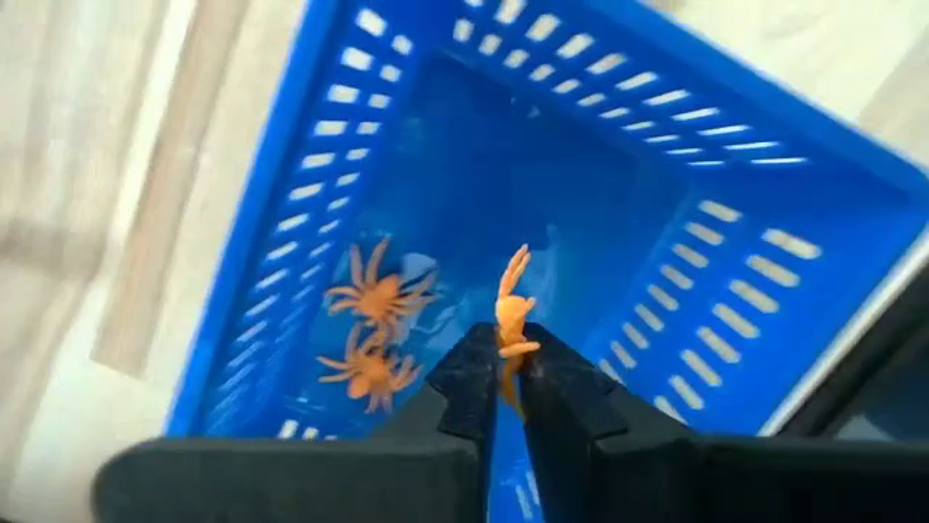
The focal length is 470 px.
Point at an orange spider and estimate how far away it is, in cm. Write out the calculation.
Position in the image: (379, 375)
Endpoints: (349, 393), (382, 345)
Size in pixels = sqrt((382 - 349)^2 + (393 - 345)^2) = 58 px
True size: about 2.0 cm
Distance = focal length * true size / size in pixels = 470 * 2.0 / 58 = 16.2 cm
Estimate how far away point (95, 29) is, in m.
0.122
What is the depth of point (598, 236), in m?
0.143
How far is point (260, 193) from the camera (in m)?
0.081
